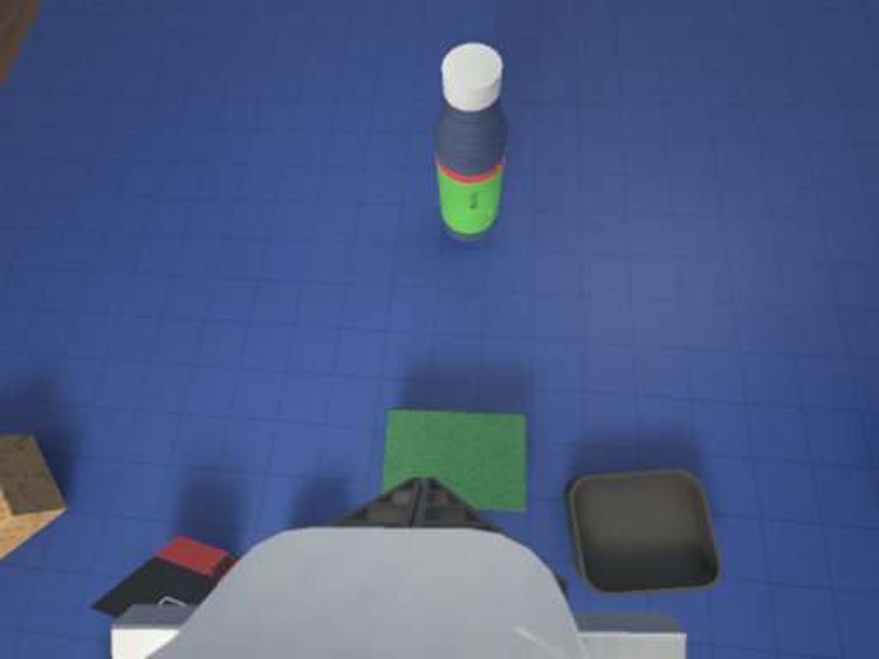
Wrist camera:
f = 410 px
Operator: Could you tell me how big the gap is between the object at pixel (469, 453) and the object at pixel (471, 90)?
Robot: about 13.9cm
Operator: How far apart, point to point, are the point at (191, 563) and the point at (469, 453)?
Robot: about 19.4cm
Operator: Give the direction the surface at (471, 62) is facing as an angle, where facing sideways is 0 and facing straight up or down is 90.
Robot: about 90 deg
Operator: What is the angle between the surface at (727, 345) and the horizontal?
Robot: about 0 deg
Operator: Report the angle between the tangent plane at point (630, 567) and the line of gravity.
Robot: about 90 deg
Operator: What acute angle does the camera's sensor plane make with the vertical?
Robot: about 73 deg
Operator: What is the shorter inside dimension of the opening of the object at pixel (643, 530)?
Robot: about 6.4cm
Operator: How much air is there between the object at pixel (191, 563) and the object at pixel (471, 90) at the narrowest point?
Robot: about 28.0cm
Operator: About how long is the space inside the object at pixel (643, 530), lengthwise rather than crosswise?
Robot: about 8.0cm
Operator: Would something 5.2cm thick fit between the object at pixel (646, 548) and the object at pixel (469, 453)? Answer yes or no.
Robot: no
